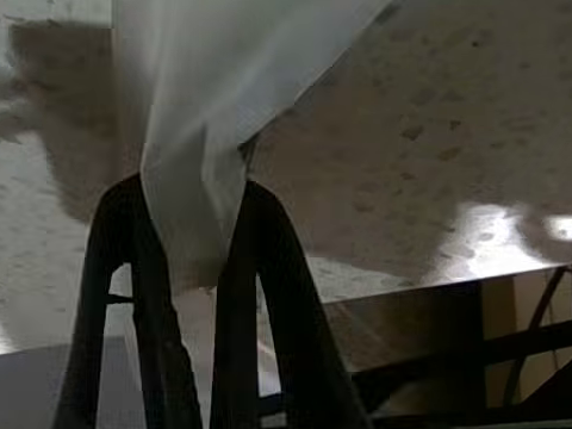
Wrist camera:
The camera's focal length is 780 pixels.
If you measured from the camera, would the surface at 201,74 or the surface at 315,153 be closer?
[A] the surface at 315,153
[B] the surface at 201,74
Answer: B
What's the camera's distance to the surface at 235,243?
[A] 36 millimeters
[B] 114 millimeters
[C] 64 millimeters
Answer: B
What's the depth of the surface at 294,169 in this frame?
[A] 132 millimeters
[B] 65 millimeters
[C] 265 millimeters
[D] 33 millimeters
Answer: A
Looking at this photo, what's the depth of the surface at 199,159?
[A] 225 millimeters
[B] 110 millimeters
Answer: B
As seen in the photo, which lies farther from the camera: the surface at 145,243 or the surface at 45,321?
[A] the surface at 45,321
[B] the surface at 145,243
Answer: A
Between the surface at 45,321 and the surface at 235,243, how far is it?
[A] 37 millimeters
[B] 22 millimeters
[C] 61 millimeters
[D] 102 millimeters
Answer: D
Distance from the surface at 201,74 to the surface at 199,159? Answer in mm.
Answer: 13 millimeters
